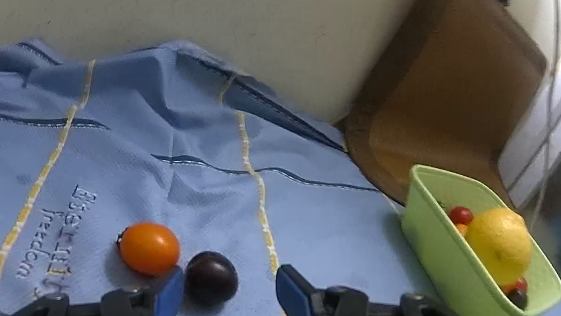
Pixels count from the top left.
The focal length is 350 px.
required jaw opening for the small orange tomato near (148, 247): 3 centimetres
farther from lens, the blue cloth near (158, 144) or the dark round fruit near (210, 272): The blue cloth
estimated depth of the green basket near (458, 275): 22 centimetres
